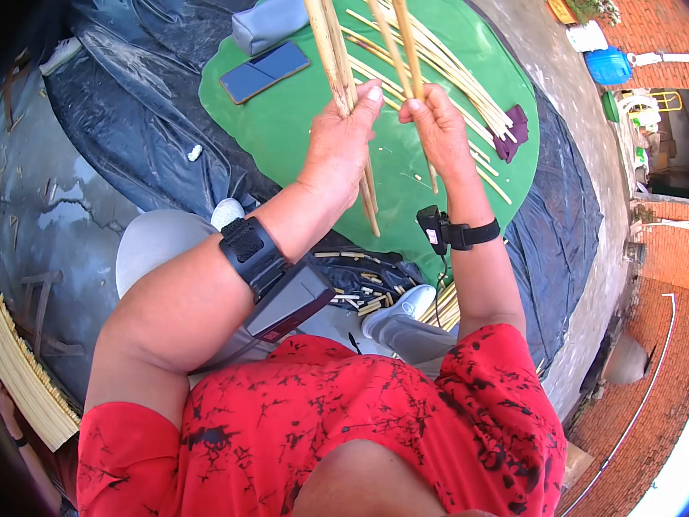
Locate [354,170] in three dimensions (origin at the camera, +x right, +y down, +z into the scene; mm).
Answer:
(7, -70, 203)

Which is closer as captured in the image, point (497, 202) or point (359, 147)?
point (359, 147)

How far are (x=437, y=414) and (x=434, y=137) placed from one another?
282 mm

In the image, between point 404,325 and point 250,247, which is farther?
point 404,325

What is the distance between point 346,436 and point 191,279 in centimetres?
16.1

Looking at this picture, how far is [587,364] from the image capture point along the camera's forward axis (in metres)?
2.156

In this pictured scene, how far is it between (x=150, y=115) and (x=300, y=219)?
2.139ft

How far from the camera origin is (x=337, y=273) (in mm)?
718

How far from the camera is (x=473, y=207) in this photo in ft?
0.917

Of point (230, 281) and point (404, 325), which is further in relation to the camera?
point (404, 325)

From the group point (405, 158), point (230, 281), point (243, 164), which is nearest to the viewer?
point (230, 281)

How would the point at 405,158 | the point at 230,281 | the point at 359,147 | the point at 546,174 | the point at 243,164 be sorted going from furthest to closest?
the point at 546,174 → the point at 243,164 → the point at 405,158 → the point at 359,147 → the point at 230,281

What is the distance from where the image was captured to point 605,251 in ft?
5.398

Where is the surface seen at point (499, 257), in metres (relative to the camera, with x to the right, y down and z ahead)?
(0.192, -0.001, 0.290)

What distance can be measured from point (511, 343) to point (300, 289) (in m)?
0.245

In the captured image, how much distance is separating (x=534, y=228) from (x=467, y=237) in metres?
1.057

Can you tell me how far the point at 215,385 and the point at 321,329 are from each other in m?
0.591

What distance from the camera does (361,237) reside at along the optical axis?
0.519m

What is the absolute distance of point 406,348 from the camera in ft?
2.025

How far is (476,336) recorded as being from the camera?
28.7 centimetres

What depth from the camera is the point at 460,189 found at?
27.5 centimetres

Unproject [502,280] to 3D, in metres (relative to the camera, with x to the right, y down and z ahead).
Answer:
(0.201, 0.028, 0.294)

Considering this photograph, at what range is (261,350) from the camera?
36.6 cm
